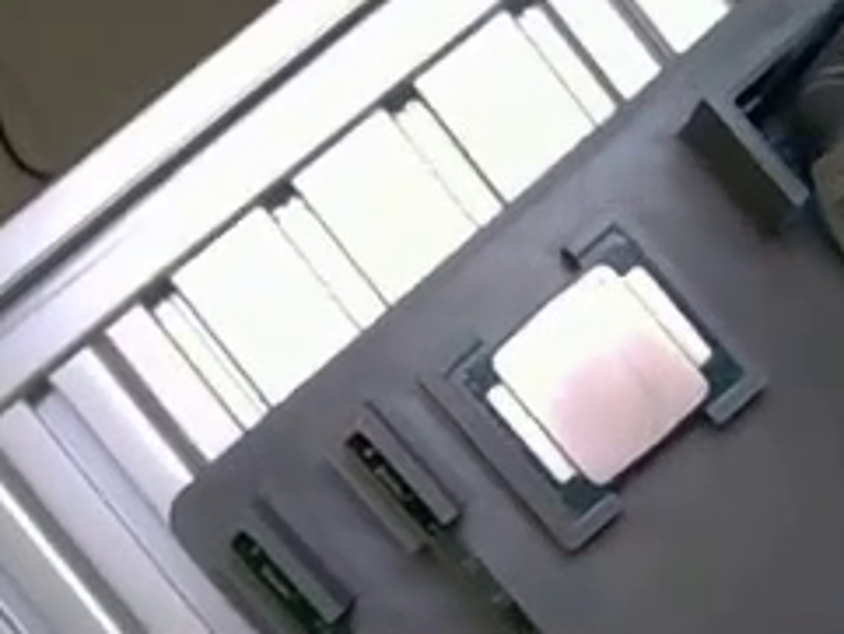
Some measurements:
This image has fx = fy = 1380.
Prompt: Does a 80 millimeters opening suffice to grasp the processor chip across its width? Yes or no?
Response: Yes.

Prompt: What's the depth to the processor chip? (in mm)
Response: 330 millimeters.

